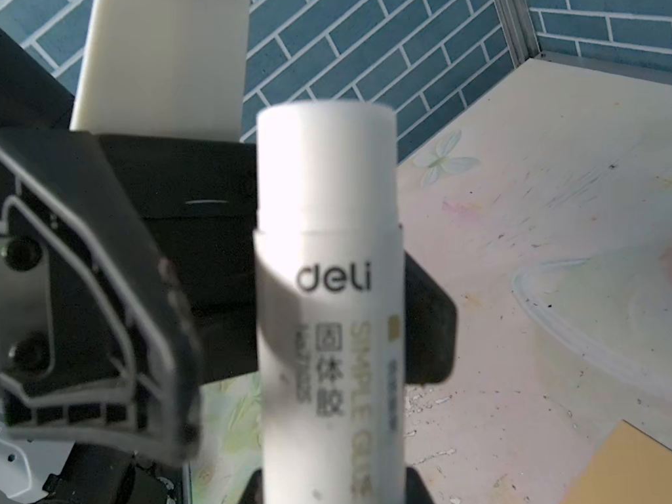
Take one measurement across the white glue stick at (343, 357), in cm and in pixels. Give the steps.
True size ≈ 2.4 cm
Opposite edges: (258, 357), (402, 357)
Apparent size = 402 - 258 = 144 px
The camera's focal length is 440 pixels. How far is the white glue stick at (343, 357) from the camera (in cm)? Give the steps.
Distance from the camera = focal length * true size / apparent size = 440 * 2.4 / 144 = 7.3 cm
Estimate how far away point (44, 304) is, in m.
0.102
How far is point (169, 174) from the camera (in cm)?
12.5
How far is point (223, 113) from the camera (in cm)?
13.6
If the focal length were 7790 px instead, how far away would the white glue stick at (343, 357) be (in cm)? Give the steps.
Distance from the camera = focal length * true size / apparent size = 7790 * 2.4 / 144 = 129.8 cm
